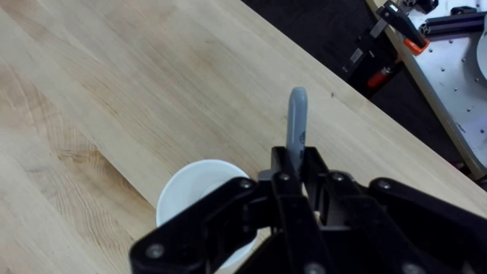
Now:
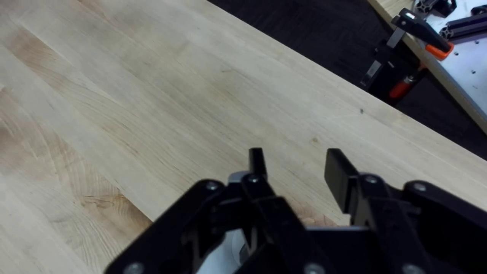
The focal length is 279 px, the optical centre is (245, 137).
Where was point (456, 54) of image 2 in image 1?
[430, 51]
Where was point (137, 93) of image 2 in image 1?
[120, 54]
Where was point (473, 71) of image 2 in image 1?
[442, 69]
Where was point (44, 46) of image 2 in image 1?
out of view
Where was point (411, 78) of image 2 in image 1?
[388, 69]
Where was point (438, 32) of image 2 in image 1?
[417, 27]
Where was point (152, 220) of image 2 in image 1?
[126, 178]
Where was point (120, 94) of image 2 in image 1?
[103, 53]
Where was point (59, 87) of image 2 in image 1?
[39, 39]
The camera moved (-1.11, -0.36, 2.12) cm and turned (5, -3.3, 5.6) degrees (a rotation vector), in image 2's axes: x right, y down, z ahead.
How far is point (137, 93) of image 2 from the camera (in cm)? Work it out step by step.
Match in image 1: (120, 54)
Lens distortion: small
Corrected for the turn = (120, 54) rotated by (-5, 3.3, -5.6) degrees = (135, 93)
Shift in x = 135 − 137 = -2 px, too small to triangulate
Depth by eye ≈ 38.2 cm
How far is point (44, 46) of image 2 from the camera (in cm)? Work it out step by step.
Match in image 1: out of view, so can't triangulate
Depth by eye ≈ 42.6 cm
